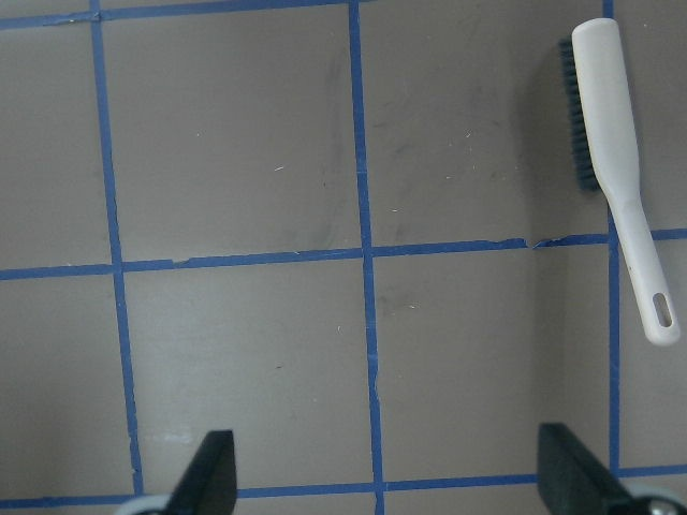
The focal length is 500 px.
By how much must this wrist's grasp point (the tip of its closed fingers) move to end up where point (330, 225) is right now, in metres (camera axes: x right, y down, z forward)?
(-0.027, -0.090, 0.319)

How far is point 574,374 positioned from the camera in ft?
1.607

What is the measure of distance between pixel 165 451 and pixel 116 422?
0.188 feet

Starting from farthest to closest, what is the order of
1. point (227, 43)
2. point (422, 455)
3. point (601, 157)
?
1. point (422, 455)
2. point (227, 43)
3. point (601, 157)

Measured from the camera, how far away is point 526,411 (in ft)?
1.621

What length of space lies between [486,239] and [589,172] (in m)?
0.115

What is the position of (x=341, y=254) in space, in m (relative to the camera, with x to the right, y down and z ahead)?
(-0.003, -0.004, 0.482)

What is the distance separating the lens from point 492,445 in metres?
0.498

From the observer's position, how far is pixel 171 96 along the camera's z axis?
47.0 centimetres

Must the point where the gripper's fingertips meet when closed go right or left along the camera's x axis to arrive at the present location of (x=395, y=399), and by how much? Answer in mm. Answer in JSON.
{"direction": "right", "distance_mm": 38}

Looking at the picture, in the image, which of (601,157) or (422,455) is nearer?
(601,157)

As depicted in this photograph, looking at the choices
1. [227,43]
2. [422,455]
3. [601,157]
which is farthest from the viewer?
[422,455]

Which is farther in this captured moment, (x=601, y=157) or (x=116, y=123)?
(x=116, y=123)

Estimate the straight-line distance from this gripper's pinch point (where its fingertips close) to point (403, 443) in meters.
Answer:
0.364

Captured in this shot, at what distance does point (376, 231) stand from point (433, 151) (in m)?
0.092

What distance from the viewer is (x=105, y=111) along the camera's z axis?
472 millimetres

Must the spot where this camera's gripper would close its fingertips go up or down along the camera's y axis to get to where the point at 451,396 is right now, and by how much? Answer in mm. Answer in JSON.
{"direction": "down", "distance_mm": 78}

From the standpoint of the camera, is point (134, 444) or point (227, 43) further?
point (134, 444)

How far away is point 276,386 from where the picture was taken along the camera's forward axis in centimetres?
49.5

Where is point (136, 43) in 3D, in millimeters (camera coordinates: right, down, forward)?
(-195, -203, 466)

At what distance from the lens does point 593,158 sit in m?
0.427

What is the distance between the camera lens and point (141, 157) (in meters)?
0.476

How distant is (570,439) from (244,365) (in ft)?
1.311

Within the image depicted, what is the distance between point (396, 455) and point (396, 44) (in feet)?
1.309

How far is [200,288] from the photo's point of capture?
48.7cm

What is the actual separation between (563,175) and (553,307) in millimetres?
127

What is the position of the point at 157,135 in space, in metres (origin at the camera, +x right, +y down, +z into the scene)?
(-0.179, -0.118, 0.474)
